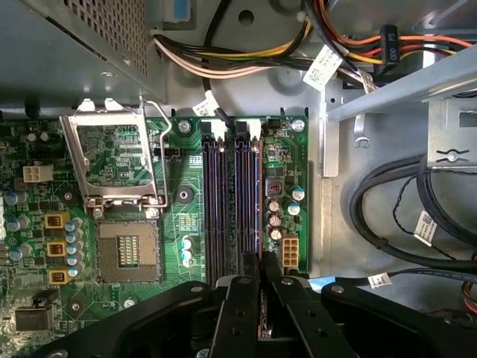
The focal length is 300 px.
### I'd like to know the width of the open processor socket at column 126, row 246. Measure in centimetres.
Best guess: 3.9cm.

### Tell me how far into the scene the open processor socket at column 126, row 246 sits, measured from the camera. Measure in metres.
It's 0.192m away.

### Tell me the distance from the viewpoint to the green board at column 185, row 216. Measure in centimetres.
Roughly 19.2cm.

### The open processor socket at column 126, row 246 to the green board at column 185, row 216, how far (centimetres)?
Roughly 4.4cm.

